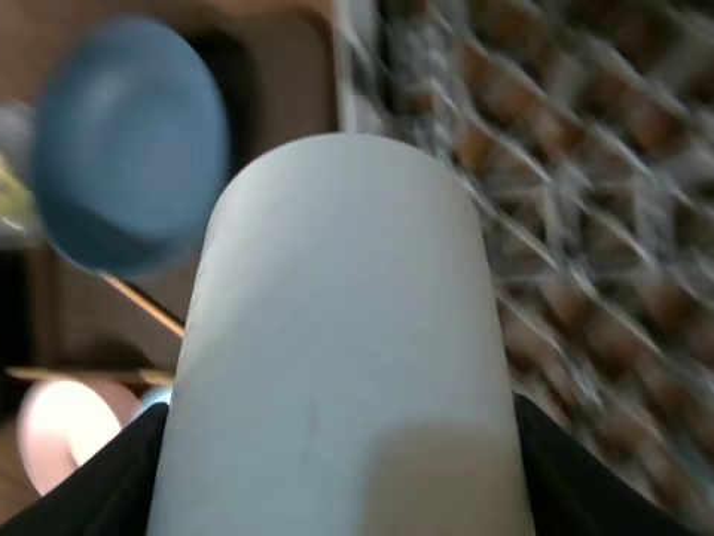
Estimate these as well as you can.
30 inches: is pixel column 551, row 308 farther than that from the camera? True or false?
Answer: false
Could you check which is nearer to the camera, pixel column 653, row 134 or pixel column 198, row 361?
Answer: pixel column 198, row 361
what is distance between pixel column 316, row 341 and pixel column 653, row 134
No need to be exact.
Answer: 12 inches
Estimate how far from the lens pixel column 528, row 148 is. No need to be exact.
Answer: 12 inches
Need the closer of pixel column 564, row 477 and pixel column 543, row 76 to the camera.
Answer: pixel column 564, row 477
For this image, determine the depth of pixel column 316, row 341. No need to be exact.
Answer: 3 inches
